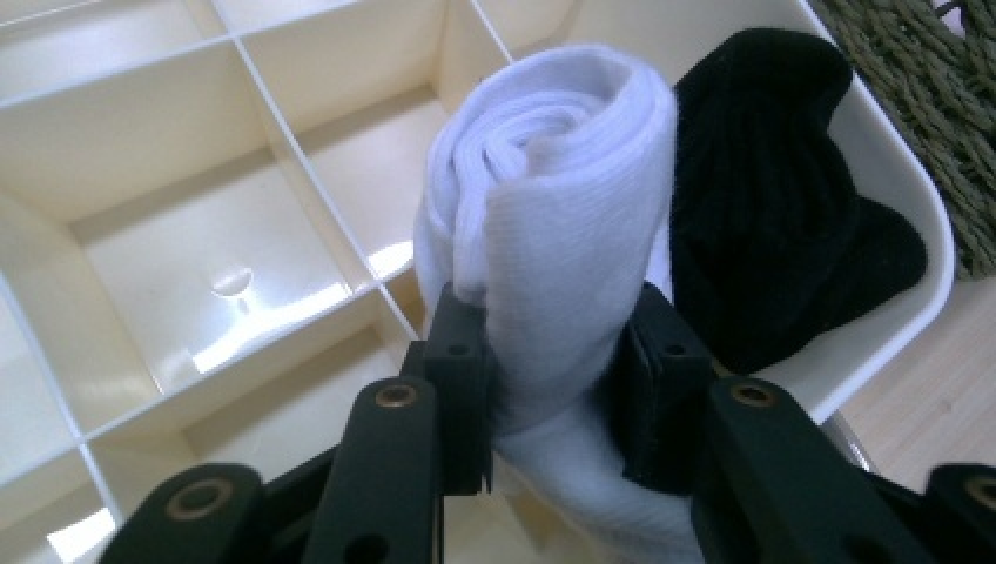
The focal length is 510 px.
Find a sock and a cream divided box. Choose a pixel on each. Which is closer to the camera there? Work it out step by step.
Sock: pixel (792, 252), depth ≈ 10.1 cm
Cream divided box: pixel (219, 125), depth ≈ 13.3 cm
Comparison: 10.1 < 13.3
Closer to the camera: sock
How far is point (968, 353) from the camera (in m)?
0.21
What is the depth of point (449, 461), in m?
0.08
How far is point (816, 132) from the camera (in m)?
0.11
